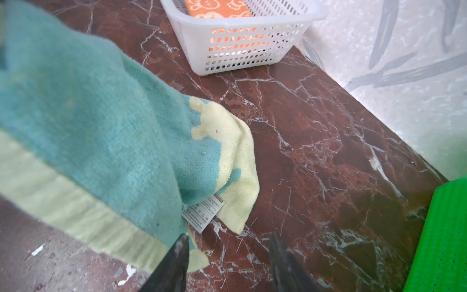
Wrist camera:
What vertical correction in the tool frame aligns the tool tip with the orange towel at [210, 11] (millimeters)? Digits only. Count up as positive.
169

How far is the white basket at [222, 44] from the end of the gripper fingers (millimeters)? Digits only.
241

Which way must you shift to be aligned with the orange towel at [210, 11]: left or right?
left

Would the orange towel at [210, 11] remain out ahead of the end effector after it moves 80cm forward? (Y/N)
N

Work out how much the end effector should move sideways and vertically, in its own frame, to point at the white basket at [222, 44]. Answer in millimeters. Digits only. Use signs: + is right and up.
-3, 105

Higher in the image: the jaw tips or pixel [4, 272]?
the jaw tips

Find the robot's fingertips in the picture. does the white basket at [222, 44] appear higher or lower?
higher

